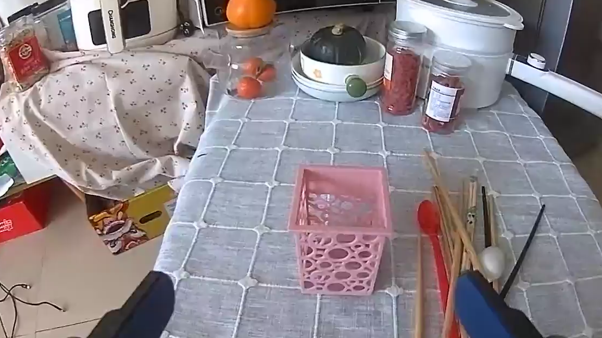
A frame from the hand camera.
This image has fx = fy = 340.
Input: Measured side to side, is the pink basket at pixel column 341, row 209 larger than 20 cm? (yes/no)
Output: No.
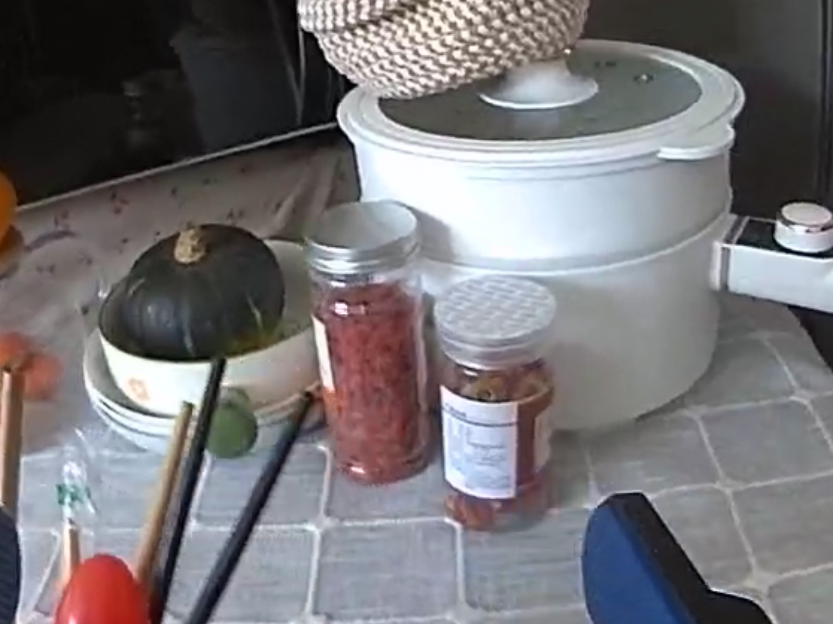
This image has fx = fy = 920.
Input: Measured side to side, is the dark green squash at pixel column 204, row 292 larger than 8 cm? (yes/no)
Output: Yes.
